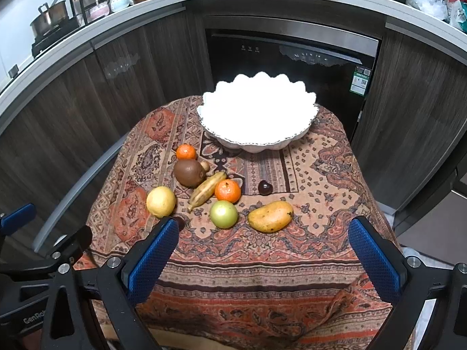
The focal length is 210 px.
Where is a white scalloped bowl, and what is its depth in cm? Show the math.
Pixel: (255, 114)
Opposite edges: (201, 120), (314, 104)
Span in the image = sqrt((314 - 201)^2 + (120 - 104)^2) = 114 px
Physical span: about 27.3 cm
Distance = focal length * physical span / span in the image = 210 * 27.3 / 114 = 50.3 cm
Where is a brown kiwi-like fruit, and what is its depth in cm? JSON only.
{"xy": [189, 173], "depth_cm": 38.0}
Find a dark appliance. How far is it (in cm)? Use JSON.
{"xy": [334, 60], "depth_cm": 51.1}
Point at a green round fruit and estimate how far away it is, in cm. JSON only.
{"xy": [223, 213], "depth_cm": 32.8}
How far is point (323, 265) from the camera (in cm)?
29.6
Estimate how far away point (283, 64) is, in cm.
60.7
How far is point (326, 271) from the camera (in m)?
0.288
